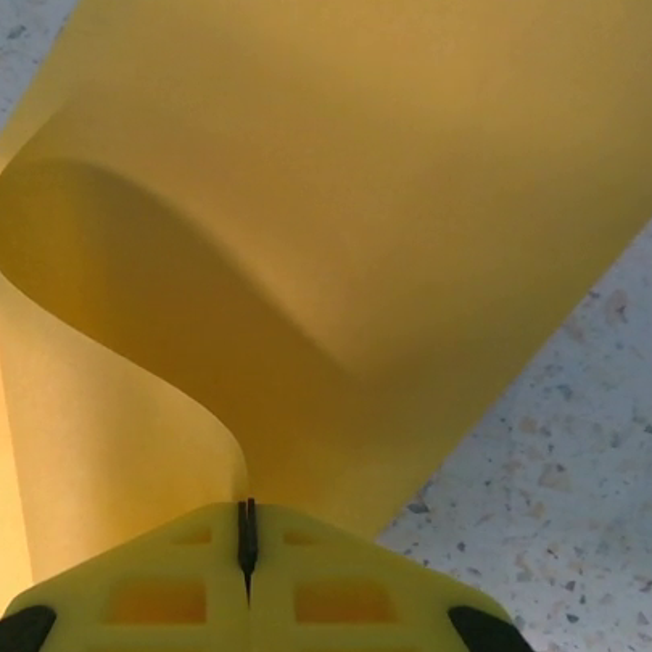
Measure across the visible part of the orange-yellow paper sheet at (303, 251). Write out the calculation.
True span ≈ 9.8 cm
Edges: (58, 41), (484, 406)
Apparent span = √((484 − 58)² + (406 − 41)²) = 561 px
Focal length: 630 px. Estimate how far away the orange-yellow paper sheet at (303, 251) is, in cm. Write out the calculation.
Distance = focal length × true span ÷ apparent span = 630 × 9.8 ÷ 561 = 11.0 cm
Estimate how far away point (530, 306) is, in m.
0.102
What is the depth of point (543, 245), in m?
0.101
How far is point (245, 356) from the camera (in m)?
0.109
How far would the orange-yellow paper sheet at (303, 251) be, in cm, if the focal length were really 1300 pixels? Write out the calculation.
Distance = focal length × true span ÷ apparent span = 1300 × 9.8 ÷ 561 = 22.7 cm
